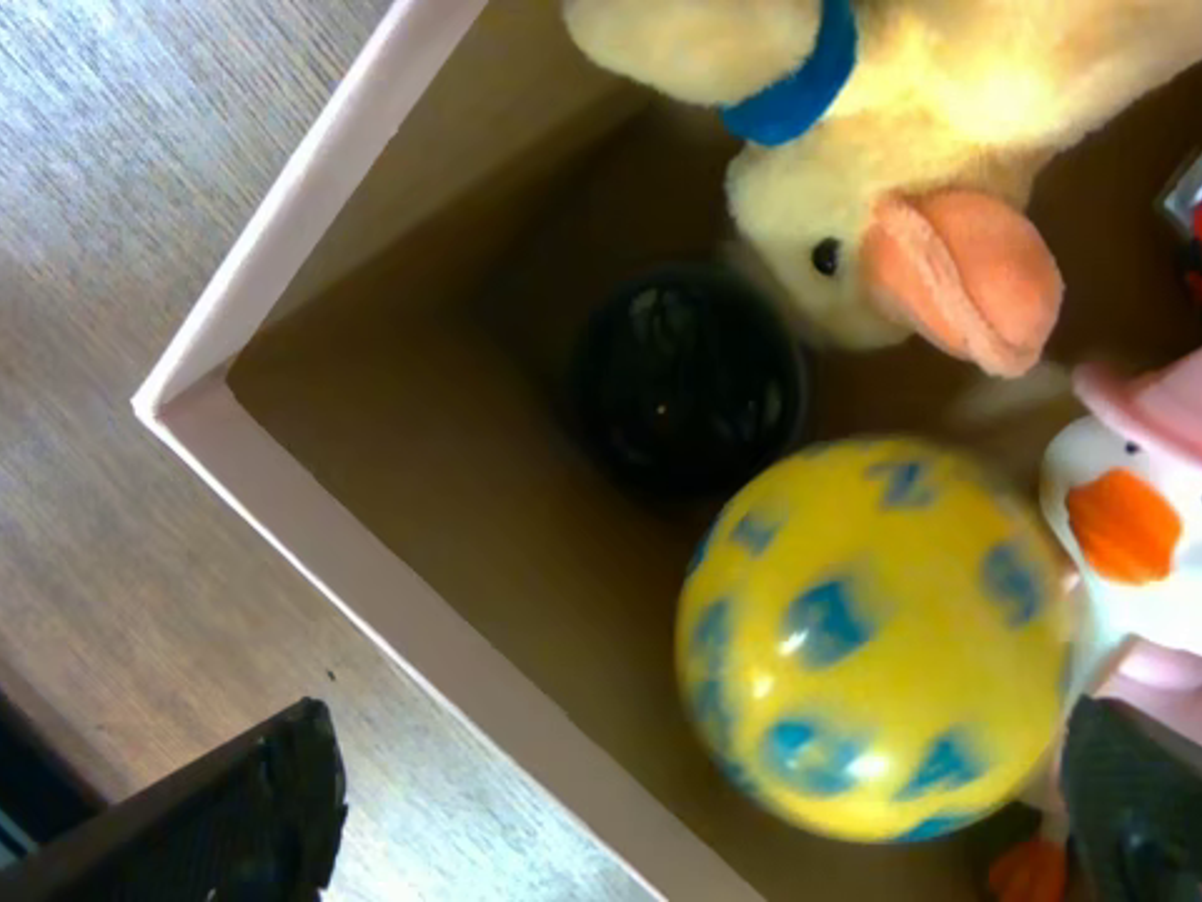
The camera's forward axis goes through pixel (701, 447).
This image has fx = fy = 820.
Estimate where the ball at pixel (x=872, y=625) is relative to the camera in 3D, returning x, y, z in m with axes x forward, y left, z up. 0.121, -0.026, -0.026
